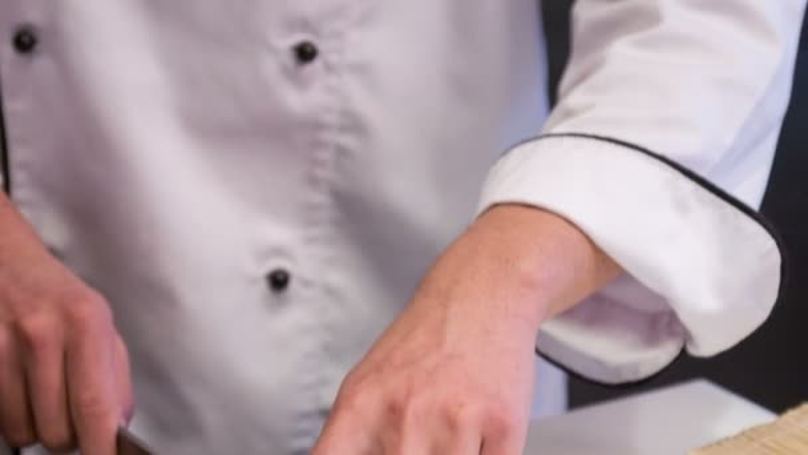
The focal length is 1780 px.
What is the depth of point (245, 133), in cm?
98.9
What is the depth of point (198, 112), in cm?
98.5
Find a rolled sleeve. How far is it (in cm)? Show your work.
Position in the image: (657, 254)
Endpoints: (521, 145), (739, 339)
Size in the image = sqrt((739 - 521)^2 + (339 - 145)^2) = 292 px
True size ≈ 15.0 cm
Depth = focal length * true size / size in the image = 1780 * 15.0 / 292 = 91.4 cm
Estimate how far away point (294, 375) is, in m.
1.026
